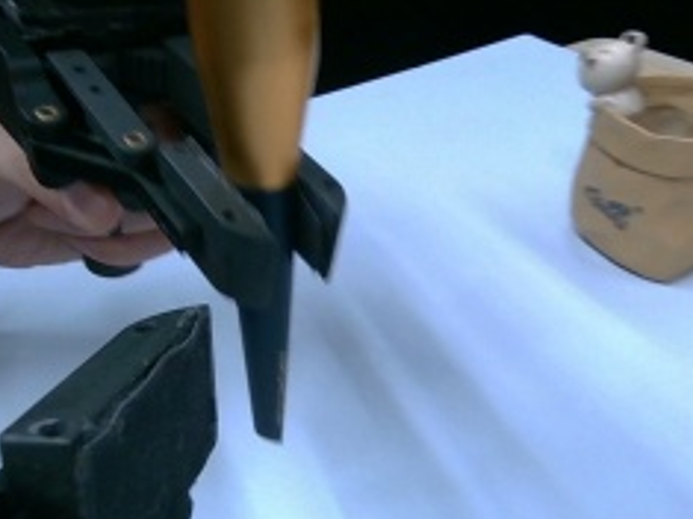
**For this image, determine the depth of the point at [225, 334].
[A] 498 mm [B] 320 mm [C] 1206 mm [D] 775 mm**
[B]

**What distance separates the point at [647, 107] from the point at [225, 334]?
[A] 35 mm [B] 67 mm [C] 237 mm [D] 126 mm**
[C]

**Distance of the point at [505, 314] from camera < 100 mm?
[A] Yes [B] No**
[B]

